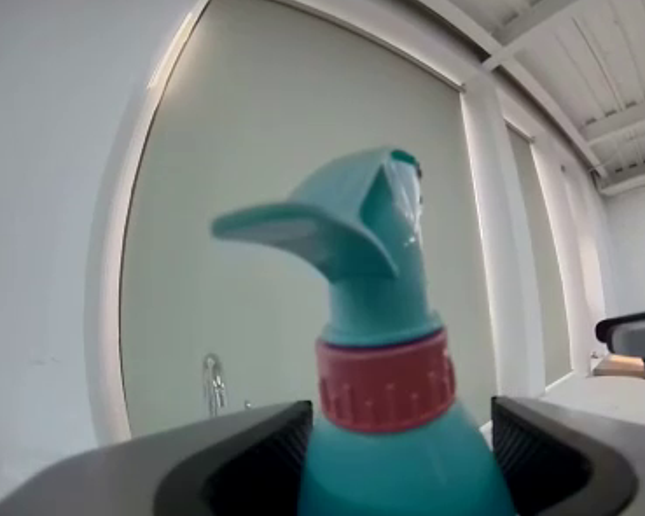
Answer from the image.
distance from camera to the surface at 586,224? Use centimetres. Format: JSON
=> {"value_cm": 175.9}
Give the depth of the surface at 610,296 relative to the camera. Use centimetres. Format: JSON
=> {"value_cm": 165.8}
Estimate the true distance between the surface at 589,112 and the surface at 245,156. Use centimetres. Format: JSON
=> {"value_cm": 314.8}
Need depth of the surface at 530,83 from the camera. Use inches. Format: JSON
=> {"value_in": 55.6}
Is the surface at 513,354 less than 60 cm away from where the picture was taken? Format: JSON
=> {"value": false}
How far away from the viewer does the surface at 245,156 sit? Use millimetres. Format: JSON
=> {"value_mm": 873}
